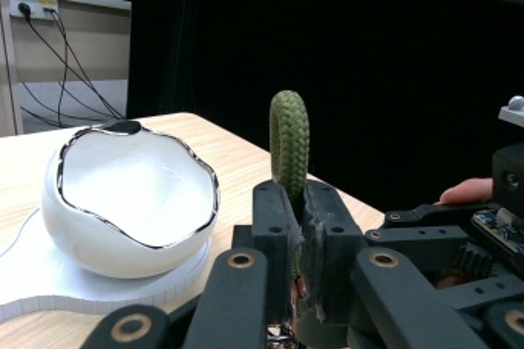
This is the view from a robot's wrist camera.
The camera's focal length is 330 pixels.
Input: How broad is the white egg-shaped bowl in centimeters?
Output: 12 centimetres
